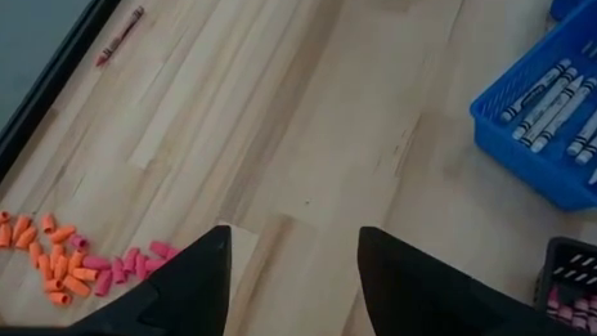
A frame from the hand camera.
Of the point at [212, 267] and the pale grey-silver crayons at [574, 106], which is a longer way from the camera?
The pale grey-silver crayons at [574, 106].

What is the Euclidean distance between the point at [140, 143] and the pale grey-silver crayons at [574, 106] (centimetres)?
39.6 centimetres.

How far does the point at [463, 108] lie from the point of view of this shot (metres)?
0.388 metres.

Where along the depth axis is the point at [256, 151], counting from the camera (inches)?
15.7 inches.

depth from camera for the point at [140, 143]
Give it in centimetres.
41.9 centimetres.

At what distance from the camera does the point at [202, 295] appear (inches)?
2.8 inches.

